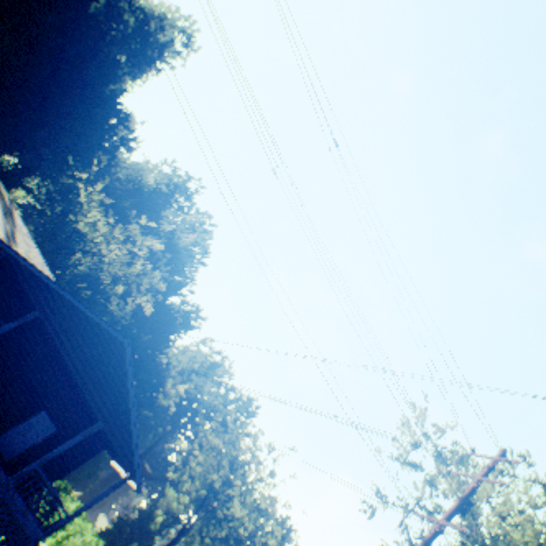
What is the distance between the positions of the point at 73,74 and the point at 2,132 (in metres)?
14.5

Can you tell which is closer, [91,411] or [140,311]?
[91,411]

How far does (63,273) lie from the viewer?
6789 centimetres

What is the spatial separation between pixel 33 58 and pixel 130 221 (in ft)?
115

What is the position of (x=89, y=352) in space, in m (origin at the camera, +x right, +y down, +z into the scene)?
(-6.95, 3.06, 22.17)

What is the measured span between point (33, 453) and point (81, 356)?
22.7ft

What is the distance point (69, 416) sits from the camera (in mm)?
26565

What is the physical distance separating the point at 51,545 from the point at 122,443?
690 inches

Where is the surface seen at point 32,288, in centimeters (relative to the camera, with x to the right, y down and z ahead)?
(-875, 50, 2133)

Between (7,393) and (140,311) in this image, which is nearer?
(7,393)

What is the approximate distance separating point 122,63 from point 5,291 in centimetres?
3317

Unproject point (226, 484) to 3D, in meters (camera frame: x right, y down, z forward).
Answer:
(-5.06, 25.41, 66.52)

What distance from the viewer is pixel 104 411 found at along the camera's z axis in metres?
22.4

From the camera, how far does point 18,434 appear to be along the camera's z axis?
25663 millimetres

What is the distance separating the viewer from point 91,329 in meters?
22.2

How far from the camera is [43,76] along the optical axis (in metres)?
45.7

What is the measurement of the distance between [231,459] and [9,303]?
1808 inches

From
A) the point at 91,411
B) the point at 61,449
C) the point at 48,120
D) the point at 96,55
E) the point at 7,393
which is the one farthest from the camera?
the point at 48,120

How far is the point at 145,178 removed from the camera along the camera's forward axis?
8199 centimetres

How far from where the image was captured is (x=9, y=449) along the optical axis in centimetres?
2548

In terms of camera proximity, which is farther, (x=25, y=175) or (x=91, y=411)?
(x=25, y=175)

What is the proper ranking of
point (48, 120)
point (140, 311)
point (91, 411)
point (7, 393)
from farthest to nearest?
point (140, 311) > point (48, 120) > point (7, 393) > point (91, 411)

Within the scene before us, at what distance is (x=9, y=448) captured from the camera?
25480 mm
